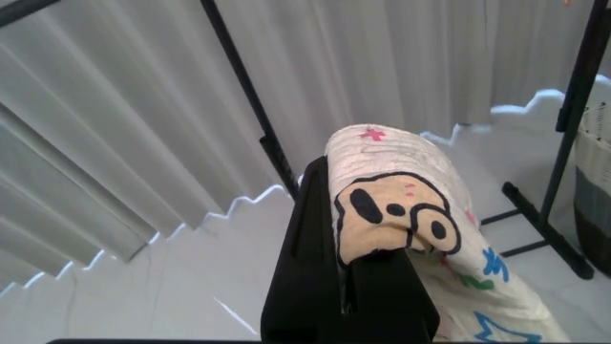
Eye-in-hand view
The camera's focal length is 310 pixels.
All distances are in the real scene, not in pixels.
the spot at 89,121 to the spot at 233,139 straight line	0.55 m
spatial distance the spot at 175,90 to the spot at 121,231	0.86 m
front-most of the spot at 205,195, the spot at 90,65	the spot at 90,65
